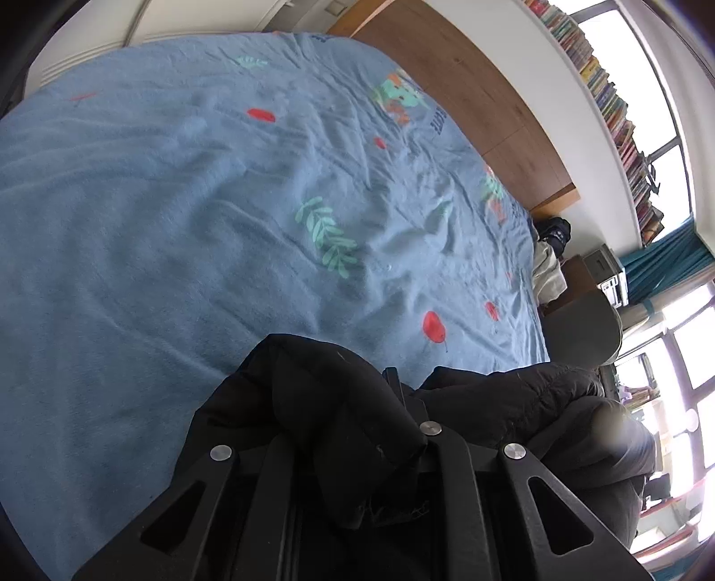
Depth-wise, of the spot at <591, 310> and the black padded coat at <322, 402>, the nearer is the black padded coat at <322, 402>.
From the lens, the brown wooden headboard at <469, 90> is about 36 inches away.
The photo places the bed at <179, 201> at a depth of 7 inches.
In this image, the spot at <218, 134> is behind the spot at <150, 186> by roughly 3 inches.
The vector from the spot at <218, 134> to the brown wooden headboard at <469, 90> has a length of 50 inches.
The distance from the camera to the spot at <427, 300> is 13 inches.
